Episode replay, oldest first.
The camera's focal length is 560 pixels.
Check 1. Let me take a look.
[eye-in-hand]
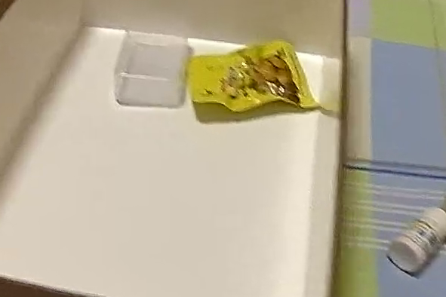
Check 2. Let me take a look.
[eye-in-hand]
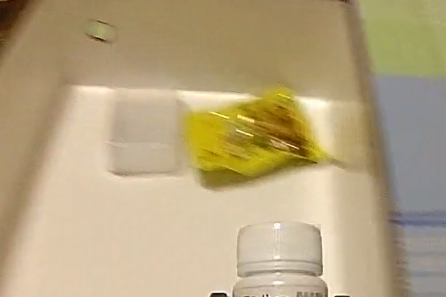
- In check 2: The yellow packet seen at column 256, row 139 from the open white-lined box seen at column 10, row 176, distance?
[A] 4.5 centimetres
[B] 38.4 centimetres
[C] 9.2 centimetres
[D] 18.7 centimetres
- D
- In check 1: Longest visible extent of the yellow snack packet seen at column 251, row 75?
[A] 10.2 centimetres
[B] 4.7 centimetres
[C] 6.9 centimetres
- A
